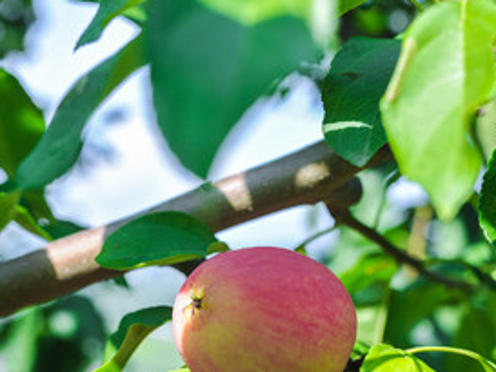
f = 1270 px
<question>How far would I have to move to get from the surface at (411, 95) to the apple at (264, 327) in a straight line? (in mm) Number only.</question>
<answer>80</answer>
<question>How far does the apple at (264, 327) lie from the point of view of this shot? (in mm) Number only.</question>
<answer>331</answer>
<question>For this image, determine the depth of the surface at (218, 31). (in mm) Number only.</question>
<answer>248</answer>
